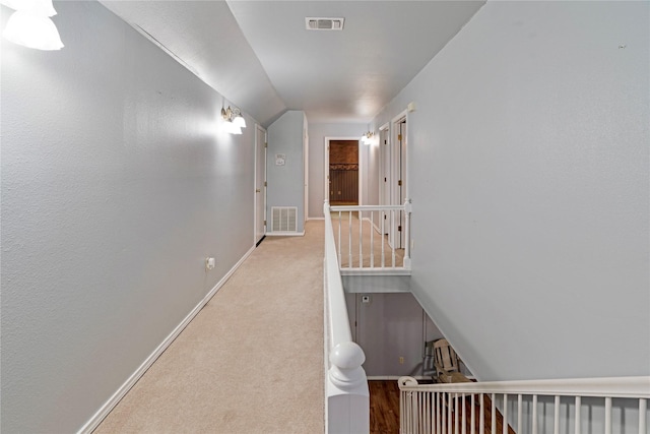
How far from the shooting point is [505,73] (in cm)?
208

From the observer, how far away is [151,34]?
221 centimetres

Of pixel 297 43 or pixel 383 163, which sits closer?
pixel 297 43

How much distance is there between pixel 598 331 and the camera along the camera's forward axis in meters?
1.44

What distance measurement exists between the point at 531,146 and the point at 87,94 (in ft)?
7.53

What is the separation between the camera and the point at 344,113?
696 centimetres

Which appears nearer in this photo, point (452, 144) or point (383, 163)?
point (452, 144)

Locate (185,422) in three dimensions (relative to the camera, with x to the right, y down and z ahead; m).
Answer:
(-0.73, 1.08, 1.80)

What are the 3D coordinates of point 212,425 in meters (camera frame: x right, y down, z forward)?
(-0.58, 1.08, 1.78)

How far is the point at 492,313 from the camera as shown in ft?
7.55

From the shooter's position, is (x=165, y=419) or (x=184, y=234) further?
(x=184, y=234)

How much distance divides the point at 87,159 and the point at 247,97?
2.99 meters

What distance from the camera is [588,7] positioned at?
4.75ft

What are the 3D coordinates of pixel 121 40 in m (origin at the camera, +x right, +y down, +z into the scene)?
(-1.15, -1.00, 1.94)

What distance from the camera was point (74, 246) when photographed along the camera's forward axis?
5.30 feet

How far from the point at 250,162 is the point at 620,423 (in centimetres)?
497

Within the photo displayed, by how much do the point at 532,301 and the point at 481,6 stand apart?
6.42 ft

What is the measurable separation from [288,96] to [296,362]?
4.13m

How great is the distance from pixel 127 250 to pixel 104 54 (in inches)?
42.3

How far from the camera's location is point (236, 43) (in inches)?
113

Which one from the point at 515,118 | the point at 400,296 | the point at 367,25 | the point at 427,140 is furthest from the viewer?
the point at 400,296

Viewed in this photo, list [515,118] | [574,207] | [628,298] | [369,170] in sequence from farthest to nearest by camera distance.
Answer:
[369,170], [515,118], [574,207], [628,298]

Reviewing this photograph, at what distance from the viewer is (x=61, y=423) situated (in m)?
1.53
